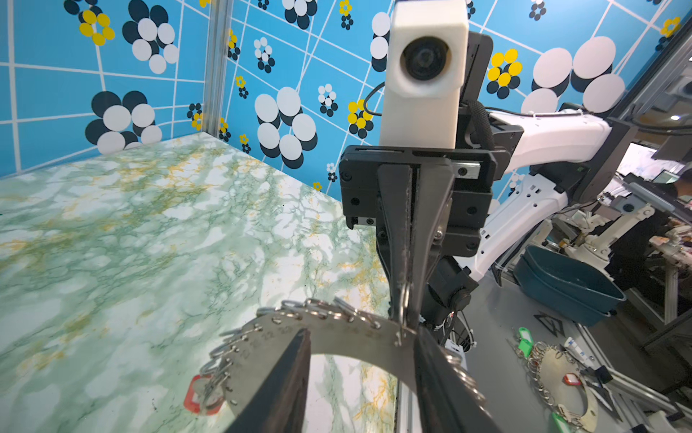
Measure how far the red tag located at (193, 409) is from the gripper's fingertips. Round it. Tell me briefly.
The separation between the fingertips and the red tag located at (193, 409) measures 30 cm.
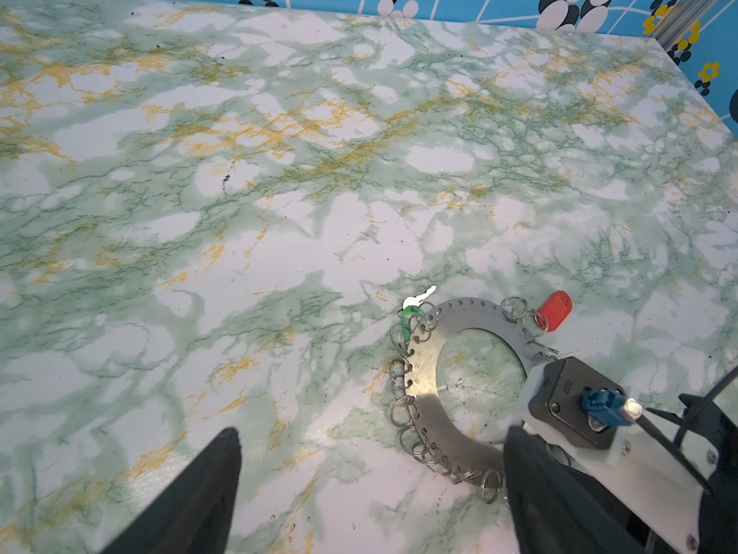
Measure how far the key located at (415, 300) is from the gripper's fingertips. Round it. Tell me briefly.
The separation between the fingertips and the key located at (415, 300) measures 22 cm.
